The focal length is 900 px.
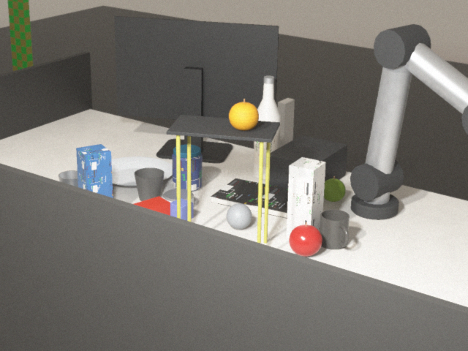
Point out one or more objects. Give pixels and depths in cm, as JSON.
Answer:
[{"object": "ball", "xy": [239, 216], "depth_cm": 229.0}, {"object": "cup", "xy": [149, 183], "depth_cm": 244.9}]

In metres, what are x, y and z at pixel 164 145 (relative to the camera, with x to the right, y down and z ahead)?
(-0.223, -0.098, 2.895)

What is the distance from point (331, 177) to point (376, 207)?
0.832ft

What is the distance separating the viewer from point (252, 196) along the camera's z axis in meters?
2.492

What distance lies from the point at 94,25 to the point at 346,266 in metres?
5.813

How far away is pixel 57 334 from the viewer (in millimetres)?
2022

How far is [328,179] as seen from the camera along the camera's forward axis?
250.4 centimetres

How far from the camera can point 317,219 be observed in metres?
2.263

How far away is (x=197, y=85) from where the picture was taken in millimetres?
2751

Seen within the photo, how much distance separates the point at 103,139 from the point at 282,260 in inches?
59.06

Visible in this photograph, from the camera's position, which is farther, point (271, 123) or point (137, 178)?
point (137, 178)

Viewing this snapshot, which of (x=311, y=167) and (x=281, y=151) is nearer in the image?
(x=311, y=167)

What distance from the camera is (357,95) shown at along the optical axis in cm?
575.2

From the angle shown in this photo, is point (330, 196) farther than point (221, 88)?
No

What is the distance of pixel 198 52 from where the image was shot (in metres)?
2.741

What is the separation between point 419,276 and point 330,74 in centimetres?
422.0

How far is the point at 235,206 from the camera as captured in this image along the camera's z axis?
230.5cm

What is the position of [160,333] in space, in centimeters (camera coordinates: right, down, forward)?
(-14.9, 32.0, 182.5)
